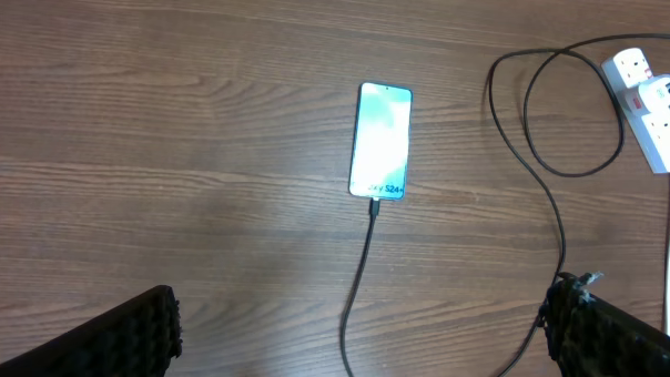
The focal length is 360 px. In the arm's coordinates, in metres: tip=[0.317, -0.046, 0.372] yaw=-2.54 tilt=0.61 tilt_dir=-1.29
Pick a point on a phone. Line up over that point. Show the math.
Phone: at (379, 156)
Where the gripper would land: (287, 238)
Gap right in the picture ≈ 0.119 m
Gap up in the picture ≈ 0.110 m
Picture right, in the arm's axes = (cos(yaw), sin(yaw)) = (cos(-2.54), sin(-2.54)) = (-0.824, -0.566)
Picture up, in the arm's axes = (-sin(yaw), cos(yaw)) = (0.566, -0.824)
Move = gap right * picture right + gap up * picture up = 0.119 * (-0.824, -0.566) + 0.110 * (0.566, -0.824) = (-0.036, -0.158) m
New position = tip + move = (0.317, -0.046) + (-0.036, -0.158) = (0.281, -0.204) m
Distance to move = sqrt((-0.036)^2 + (-0.158)^2) = 0.162 m
Lined up to begin with (within 0.02 m)? 0.162 >= 0.02, so no
